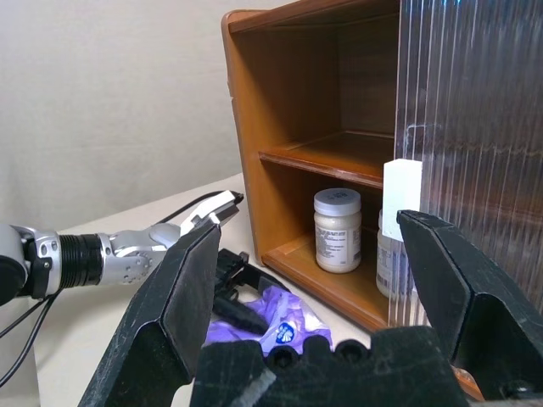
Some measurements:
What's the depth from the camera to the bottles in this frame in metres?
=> About 0.367 m
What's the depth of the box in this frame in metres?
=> About 0.300 m
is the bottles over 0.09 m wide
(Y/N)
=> N
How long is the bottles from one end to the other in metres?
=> About 0.099 m
